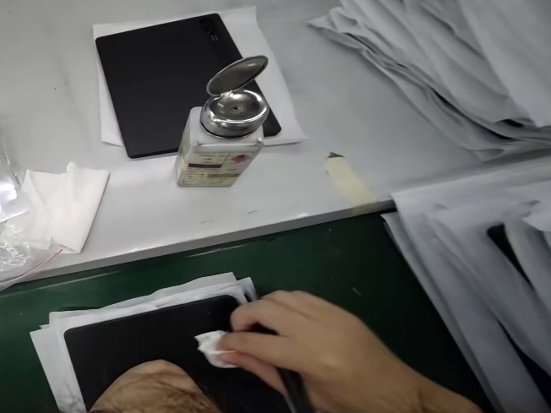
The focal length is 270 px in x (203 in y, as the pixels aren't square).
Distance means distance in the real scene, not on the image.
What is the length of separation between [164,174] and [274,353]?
8.36 inches

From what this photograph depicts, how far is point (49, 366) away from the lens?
0.535 ft

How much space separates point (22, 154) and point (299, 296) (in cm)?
31.0

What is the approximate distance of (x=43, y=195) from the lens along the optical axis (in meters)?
0.202

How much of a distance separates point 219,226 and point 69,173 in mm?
164

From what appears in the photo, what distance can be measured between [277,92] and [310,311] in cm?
28.4

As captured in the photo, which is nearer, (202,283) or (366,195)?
(202,283)

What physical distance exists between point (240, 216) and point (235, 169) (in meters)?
0.062

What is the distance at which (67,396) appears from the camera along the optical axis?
16.1 cm

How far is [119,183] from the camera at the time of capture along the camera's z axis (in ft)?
0.797

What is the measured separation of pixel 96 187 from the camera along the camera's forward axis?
225 mm

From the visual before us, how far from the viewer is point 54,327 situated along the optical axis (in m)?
0.173

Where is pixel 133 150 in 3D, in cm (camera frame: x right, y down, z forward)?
(-12.9, -8.0, 25.8)

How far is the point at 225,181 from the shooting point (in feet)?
0.874

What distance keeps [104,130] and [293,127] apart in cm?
19.2

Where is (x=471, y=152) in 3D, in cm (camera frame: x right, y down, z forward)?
(15.2, -6.1, 38.3)

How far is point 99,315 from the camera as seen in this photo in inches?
7.71

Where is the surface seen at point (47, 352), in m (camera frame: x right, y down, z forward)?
(-0.175, 0.172, 0.165)

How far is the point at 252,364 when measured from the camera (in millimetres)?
205
